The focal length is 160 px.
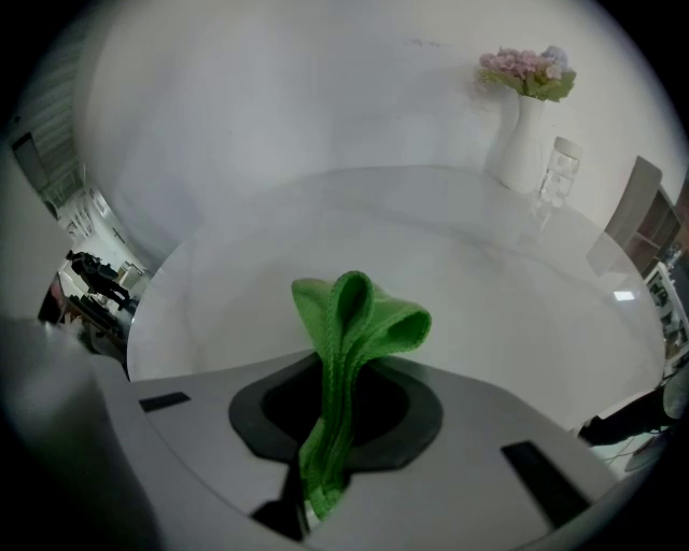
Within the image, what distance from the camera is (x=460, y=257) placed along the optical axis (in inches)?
6.08

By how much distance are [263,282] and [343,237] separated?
11.8cm

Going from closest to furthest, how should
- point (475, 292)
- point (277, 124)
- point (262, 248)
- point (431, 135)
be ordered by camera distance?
point (475, 292), point (262, 248), point (431, 135), point (277, 124)

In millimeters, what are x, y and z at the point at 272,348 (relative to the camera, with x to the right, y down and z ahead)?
(-62, 69, 132)

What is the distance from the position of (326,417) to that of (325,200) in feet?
1.044

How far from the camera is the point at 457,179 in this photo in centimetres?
28.8

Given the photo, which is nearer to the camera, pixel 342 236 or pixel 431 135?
pixel 342 236

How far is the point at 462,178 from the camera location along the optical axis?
290 mm

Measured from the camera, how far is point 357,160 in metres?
0.396

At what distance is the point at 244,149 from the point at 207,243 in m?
0.350

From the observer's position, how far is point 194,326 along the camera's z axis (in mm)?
161

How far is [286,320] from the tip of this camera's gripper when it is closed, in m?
0.062

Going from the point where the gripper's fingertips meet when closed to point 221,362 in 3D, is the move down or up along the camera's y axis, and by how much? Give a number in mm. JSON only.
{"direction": "down", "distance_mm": 38}

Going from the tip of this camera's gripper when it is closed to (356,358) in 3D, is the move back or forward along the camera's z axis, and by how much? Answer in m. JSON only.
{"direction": "back", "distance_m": 0.024}

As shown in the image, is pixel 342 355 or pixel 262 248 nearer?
pixel 342 355

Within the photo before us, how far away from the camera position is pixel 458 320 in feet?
0.377

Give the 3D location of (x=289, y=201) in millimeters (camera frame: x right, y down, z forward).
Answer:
(-119, -156, 340)

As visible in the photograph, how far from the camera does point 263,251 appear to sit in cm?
23.2

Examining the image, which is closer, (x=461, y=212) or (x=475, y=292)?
(x=475, y=292)

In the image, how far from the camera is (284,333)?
13.9cm

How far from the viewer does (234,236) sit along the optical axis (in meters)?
0.292

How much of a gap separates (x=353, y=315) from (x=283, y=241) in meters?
0.185

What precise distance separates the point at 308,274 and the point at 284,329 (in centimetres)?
6.6

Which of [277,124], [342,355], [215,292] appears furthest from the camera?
[277,124]

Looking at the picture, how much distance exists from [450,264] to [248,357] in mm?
220

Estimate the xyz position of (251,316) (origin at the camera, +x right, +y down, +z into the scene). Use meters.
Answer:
(-0.097, 0.049, 0.158)

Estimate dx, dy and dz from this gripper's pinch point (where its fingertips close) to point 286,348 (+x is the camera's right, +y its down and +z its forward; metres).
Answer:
(-0.041, 0.014, 0.023)
